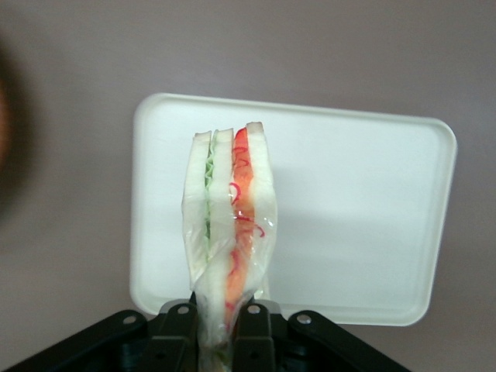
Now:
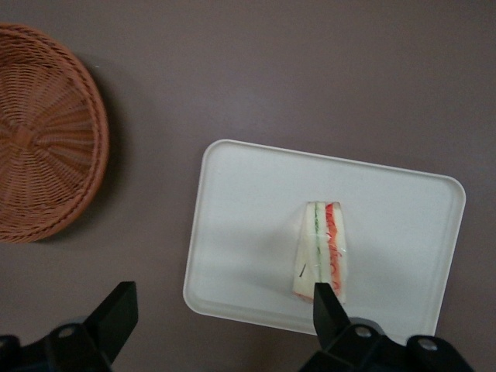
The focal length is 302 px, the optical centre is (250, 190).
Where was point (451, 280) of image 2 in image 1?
[444, 240]
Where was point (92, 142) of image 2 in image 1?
out of view
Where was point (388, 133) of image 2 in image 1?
[363, 73]
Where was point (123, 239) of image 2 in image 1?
[46, 235]
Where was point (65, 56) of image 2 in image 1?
out of view
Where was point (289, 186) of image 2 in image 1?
hidden
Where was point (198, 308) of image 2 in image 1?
[153, 308]
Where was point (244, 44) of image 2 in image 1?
out of view
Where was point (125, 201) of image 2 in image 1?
[41, 185]
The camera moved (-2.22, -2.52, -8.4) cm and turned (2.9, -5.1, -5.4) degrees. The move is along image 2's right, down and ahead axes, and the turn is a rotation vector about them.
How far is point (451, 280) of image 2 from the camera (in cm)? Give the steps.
In image 1: (444, 240)
Lens distortion: small
Without the rotation = (444, 240) rotated by (-2.9, 5.1, 5.4) degrees = (480, 280)
Disparity in x = 480 - 451 = 29 px
Pixels from centre = 480 - 250 = 230 px
Depth = (focal length × move right - pixels from centre × move ahead) / disparity = (302 × (-2.22) - 230 × (-8.4)) / 29 = (-670.44 - (-1932)) / 29 = 1261.56 / 29 = 43.5 cm
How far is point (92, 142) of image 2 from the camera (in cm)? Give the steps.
In image 1: out of view, so can't triangulate
Depth by eye ≈ 43.8 cm
